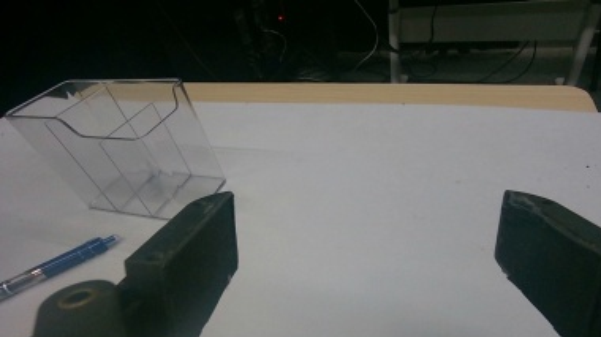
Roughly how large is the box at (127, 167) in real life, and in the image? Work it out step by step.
Real span ≈ 13.0 cm
Edges: (84, 80), (153, 218)
Span in the image = sqrt((153 - 84)^2 + (218 - 80)^2) = 154 px
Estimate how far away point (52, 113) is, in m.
0.284
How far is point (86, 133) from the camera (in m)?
0.298
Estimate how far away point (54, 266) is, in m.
0.263
